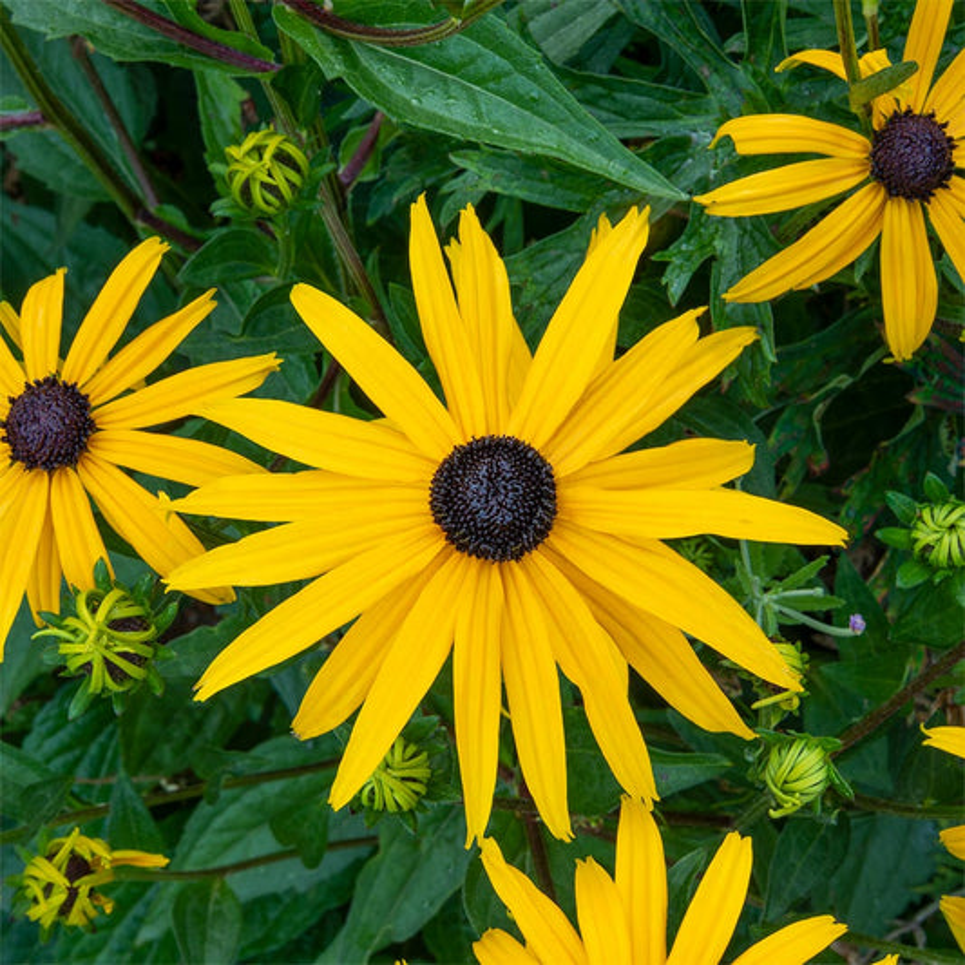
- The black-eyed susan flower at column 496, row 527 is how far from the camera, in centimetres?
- Around 21.2 centimetres.
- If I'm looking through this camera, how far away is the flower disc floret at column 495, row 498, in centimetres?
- I'd estimate 21.1 centimetres.
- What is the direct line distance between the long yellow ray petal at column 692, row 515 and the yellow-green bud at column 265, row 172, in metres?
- My estimate is 0.075 metres.
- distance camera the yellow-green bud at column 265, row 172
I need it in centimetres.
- Maybe 23.6 centimetres.
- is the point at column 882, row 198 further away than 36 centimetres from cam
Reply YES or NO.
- NO.
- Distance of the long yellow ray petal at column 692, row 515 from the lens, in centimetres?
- 20.6 centimetres from the camera.
